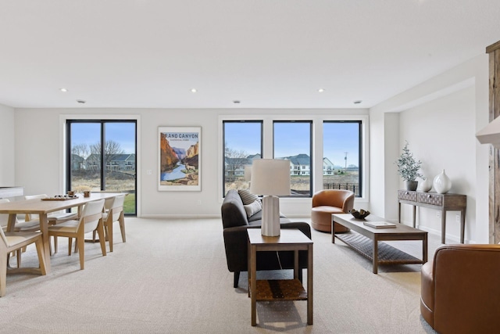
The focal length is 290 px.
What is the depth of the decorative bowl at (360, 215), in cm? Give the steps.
Opposite edges: (350, 212), (370, 212)
True size ≈ 28.5 cm
Size in the image = 370 - 350 = 20 px
Depth = focal length * true size / size in the image = 290 * 28.5 / 20 = 413.2 cm
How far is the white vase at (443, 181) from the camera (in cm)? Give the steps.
Opposite edges: (443, 169), (443, 193)
True size ≈ 36.8 cm
Size in the image = 193 - 169 = 24 px
Depth = focal length * true size / size in the image = 290 * 36.8 / 24 = 444.7 cm
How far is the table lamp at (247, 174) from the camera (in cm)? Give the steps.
Opposite edges: (248, 164), (247, 182)
True size ≈ 31.7 cm
Size in the image = sqrt((248 - 247)^2 + (182 - 164)^2) = 18 px
Depth = focal length * true size / size in the image = 290 * 31.7 / 18 = 510.7 cm
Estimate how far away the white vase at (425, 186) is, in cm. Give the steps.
Opposite edges: (418, 184), (432, 184)
True size ≈ 23.2 cm
Size in the image = 432 - 418 = 14 px
Depth = focal length * true size / size in the image = 290 * 23.2 / 14 = 480.6 cm
